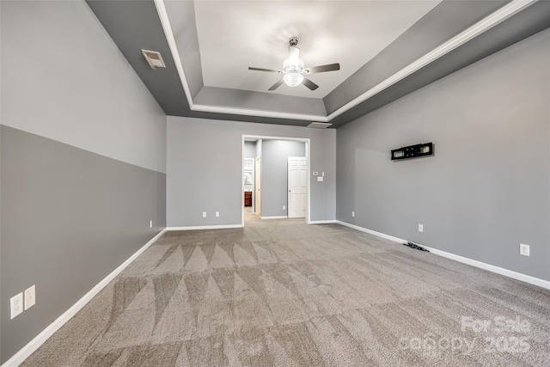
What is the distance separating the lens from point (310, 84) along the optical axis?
3.21m

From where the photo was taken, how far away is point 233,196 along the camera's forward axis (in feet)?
17.3

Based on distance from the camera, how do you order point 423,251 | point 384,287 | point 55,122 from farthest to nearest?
point 423,251 → point 384,287 → point 55,122

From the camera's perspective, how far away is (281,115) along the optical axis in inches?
191

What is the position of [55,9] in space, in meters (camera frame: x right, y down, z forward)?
(-1.59, -1.26, 1.53)

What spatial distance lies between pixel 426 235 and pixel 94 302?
435 centimetres

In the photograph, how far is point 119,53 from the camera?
246 centimetres

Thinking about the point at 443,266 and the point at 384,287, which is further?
the point at 443,266

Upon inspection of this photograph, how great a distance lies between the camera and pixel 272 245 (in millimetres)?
3674

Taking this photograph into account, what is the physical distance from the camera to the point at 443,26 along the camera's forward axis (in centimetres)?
237

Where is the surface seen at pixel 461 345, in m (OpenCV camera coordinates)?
(1.25, 1.08, 1.41)

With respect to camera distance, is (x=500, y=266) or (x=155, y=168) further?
(x=155, y=168)

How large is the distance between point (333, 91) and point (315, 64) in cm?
108

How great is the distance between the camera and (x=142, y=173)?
10.8 ft

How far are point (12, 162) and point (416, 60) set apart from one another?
4.05 m

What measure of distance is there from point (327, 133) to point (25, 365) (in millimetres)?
6041

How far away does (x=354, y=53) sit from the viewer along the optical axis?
323 cm

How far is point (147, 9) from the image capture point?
1879 millimetres

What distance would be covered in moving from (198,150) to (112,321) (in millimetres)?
3915

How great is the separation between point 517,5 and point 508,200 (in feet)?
6.42

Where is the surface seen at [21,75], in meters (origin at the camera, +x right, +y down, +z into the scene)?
(-1.53, -0.65, 1.27)

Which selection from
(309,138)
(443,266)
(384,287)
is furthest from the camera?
(309,138)

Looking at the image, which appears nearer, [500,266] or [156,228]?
[500,266]
